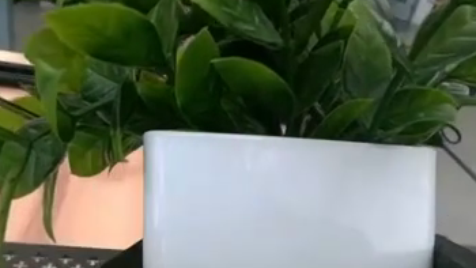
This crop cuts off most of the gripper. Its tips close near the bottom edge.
(1) How far is the white square plant pot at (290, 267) from my fingertips? Roughly is fine.
Solution: Approx. 32mm
